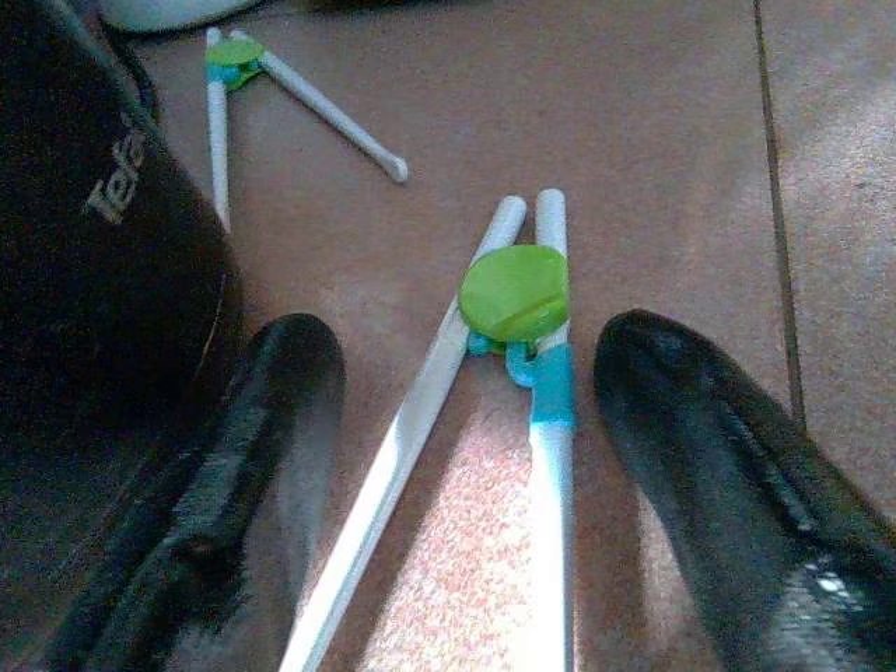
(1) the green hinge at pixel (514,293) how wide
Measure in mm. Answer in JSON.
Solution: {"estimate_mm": 21}
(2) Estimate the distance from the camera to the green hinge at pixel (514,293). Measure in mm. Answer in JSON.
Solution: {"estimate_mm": 107}
